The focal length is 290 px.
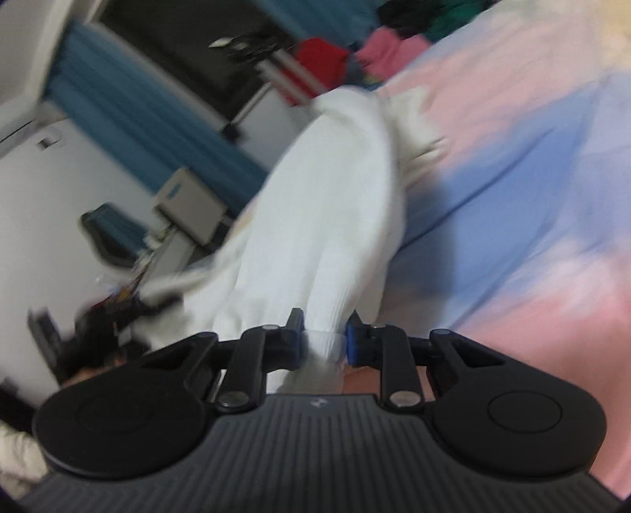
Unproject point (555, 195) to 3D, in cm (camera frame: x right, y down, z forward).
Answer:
(18.7, -4.3, 17.5)

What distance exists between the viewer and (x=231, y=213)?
1.763 m

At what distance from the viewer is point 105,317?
0.250 meters

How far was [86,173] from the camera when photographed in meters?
1.753

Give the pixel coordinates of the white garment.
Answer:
[335,213]

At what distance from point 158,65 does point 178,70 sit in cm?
18.5

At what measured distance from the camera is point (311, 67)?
3.896 feet

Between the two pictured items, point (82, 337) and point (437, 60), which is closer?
point (82, 337)

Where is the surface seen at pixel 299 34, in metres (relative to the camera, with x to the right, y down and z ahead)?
(-0.120, -1.168, 1.280)

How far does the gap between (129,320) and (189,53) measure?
2.036m

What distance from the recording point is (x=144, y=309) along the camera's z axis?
0.939 ft

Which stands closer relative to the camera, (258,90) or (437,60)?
(437,60)

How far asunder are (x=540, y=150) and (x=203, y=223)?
1582 mm

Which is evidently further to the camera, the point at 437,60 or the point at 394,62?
the point at 394,62

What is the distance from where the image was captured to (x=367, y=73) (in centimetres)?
123.6

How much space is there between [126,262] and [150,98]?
3.942 feet

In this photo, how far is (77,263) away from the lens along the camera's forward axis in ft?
4.799

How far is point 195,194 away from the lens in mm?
1554

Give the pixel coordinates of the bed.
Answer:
(532, 197)
